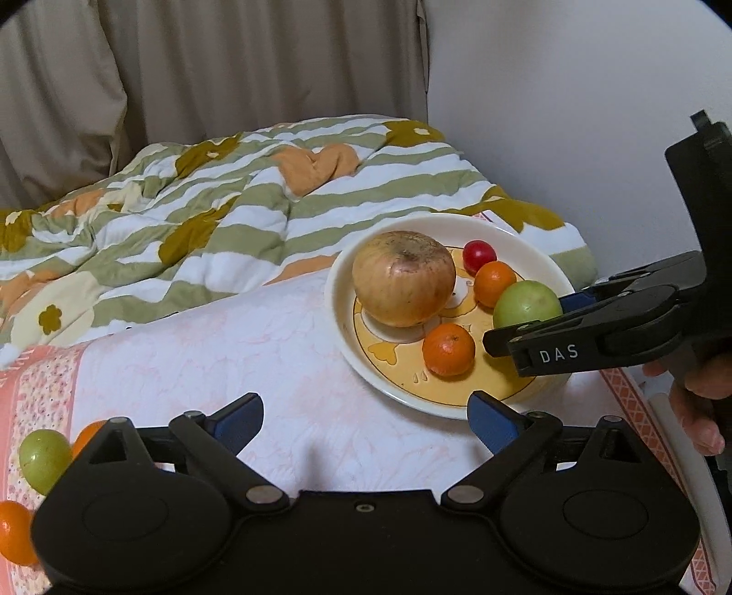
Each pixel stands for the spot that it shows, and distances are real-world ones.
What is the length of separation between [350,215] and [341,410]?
0.532 m

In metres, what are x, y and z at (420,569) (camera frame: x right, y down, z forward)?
(0.009, 0.040, 0.043)

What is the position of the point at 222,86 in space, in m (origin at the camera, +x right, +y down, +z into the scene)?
(-0.524, -0.851, 0.957)

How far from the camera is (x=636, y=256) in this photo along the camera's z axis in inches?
21.48

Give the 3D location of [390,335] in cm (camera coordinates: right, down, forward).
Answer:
(1.9, 1.2, 25.5)

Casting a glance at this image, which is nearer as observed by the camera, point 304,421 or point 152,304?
point 304,421

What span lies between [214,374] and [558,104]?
853mm

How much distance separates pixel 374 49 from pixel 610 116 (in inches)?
36.99

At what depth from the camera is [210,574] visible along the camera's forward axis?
39 mm

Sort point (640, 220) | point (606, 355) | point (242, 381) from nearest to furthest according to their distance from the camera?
point (606, 355) → point (242, 381) → point (640, 220)

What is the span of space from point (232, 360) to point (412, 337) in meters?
0.140

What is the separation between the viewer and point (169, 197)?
0.761 m

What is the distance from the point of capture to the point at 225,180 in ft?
2.548

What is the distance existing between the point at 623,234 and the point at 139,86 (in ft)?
4.913

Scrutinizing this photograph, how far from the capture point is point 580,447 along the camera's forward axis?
8.4cm

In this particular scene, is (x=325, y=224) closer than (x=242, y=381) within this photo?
No

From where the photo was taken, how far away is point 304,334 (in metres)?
0.264

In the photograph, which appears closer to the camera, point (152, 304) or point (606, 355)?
point (606, 355)

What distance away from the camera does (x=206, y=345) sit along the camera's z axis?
0.259 meters

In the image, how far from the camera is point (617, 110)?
444 millimetres

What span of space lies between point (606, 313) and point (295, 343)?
0.210 m

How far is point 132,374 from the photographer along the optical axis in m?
0.240

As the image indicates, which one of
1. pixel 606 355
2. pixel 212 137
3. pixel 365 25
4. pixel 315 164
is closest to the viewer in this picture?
pixel 606 355
